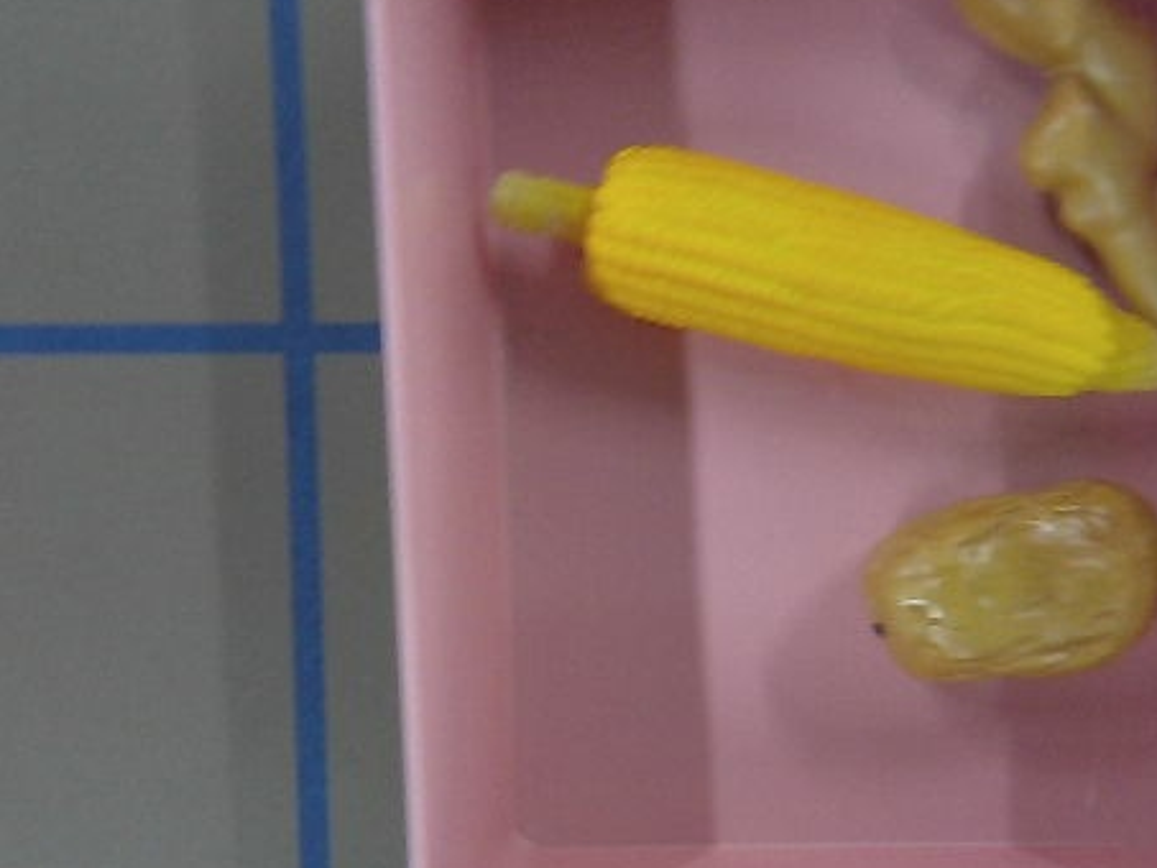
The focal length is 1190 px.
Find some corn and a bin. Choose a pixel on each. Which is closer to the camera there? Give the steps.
Corn: at (862, 276), depth ≈ 32.9 cm
Bin: at (718, 670), depth ≈ 38.5 cm
Depths: 32.9 < 38.5
Answer: corn
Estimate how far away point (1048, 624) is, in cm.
35.0
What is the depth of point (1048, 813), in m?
0.388
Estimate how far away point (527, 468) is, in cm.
38.1
